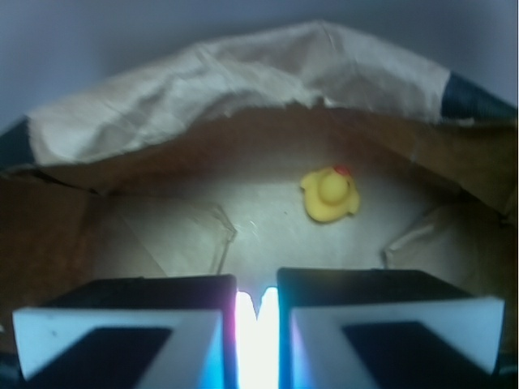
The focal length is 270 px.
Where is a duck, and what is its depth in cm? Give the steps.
Position in the image: (332, 198)
Edge pixels: (304, 202), (355, 185)
Apparent span = √((355 - 304)² + (202 - 185)²) = 54 px
Real span ≈ 3.3 cm
Distance from the camera = focal length × real span / apparent span = 270 × 3.3 / 54 = 16.5 cm
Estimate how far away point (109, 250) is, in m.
0.179
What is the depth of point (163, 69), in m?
0.085
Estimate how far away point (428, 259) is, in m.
0.151
